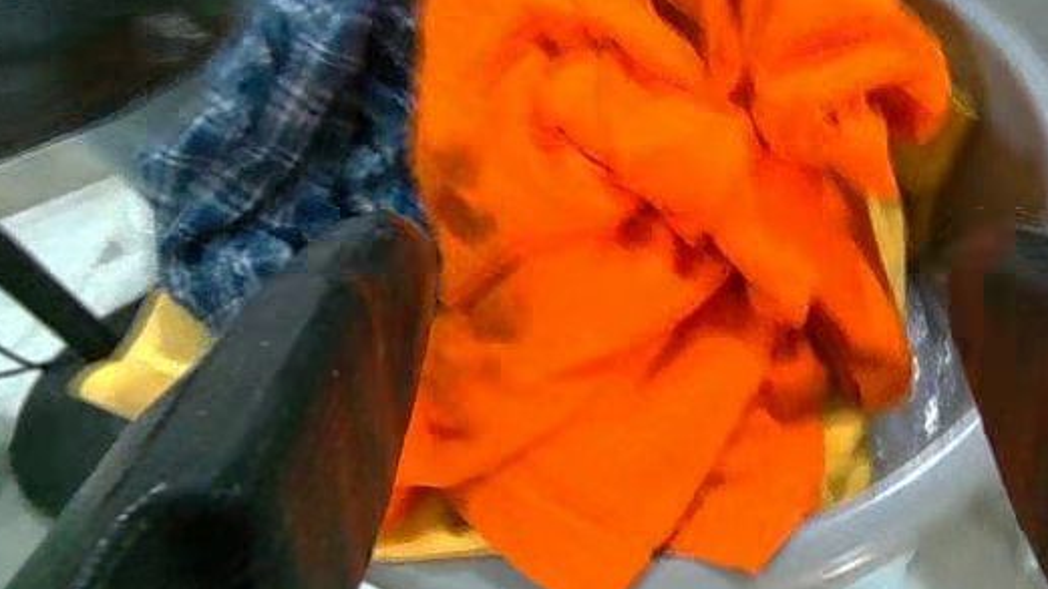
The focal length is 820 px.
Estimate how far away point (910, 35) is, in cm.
23.0
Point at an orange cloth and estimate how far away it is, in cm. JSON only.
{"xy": [676, 69], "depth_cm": 23.2}
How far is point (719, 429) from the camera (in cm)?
20.9
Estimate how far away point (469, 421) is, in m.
0.198
